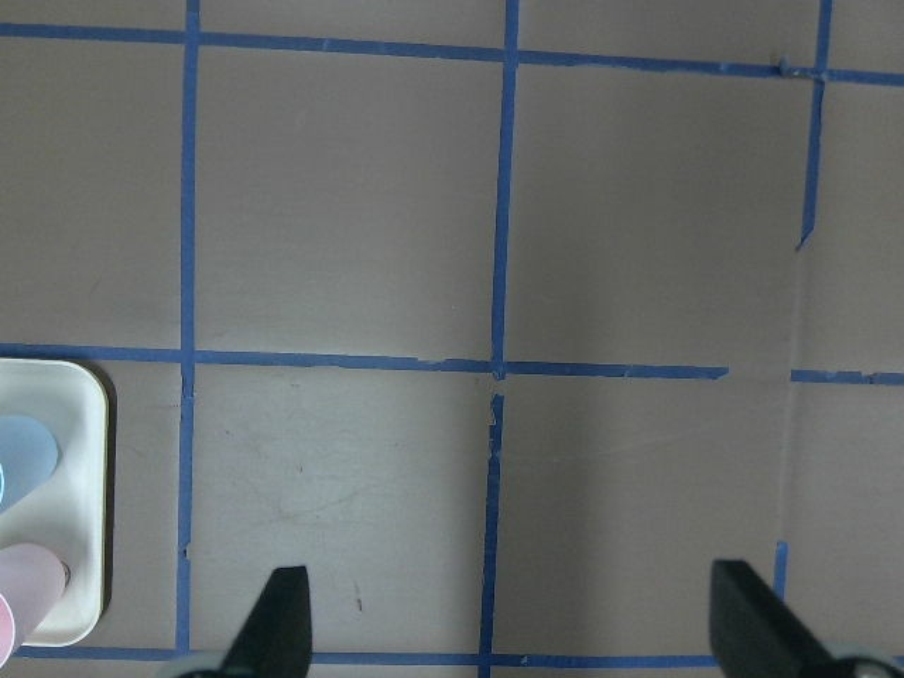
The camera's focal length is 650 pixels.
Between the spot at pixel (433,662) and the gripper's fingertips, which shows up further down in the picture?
In the picture, the spot at pixel (433,662) appears further down.
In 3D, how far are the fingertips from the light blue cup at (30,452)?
Around 17 in to the light blue cup at (30,452).
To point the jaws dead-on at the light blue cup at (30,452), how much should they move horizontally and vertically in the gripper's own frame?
The alignment correction needed for the light blue cup at (30,452) in the tool frame is 12 in left and 2 in down.
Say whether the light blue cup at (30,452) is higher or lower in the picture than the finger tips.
The light blue cup at (30,452) is higher in the picture.
